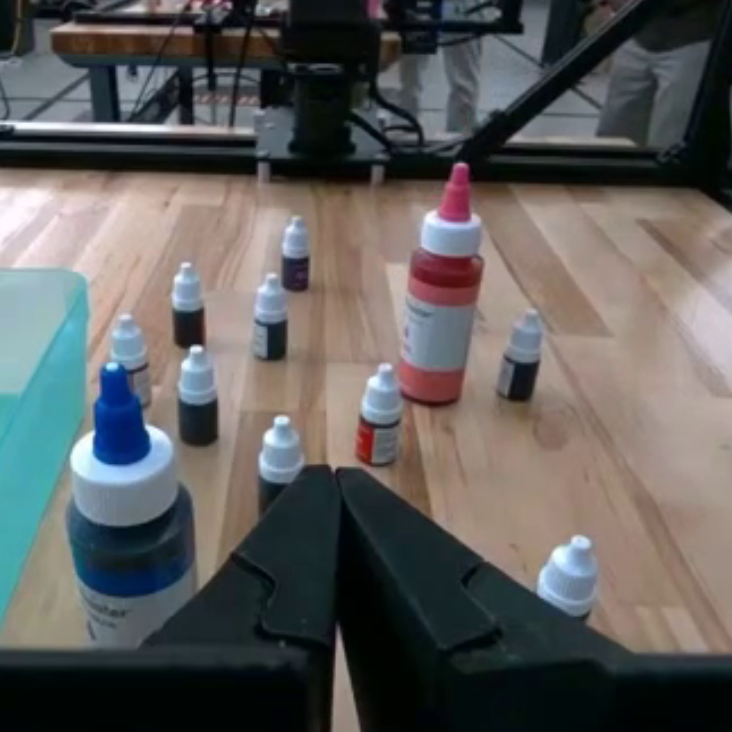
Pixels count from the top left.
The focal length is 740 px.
<question>If this photo were rotated 180 degrees, which side would the blue-capped bottle @ (128, 517) be on, right or left?</question>
<answer>Right</answer>
<question>Were the photo printed and hung upside down on a wall, which of the red-topped bottle @ (445, 268) or the blue-capped bottle @ (128, 517) would be seen nearer the floor?</question>
<answer>The red-topped bottle</answer>
<question>Under the convention that brightness falls off with distance from the lens in a depth image, which object shows up more brightly, the blue-capped bottle @ (128, 517) or the red-topped bottle @ (445, 268)?</question>
<answer>The blue-capped bottle</answer>
<question>Moving the red-topped bottle @ (445, 268) only sideways to close the gap with the blue-capped bottle @ (128, 517), does it go left or right?</question>
<answer>Left</answer>
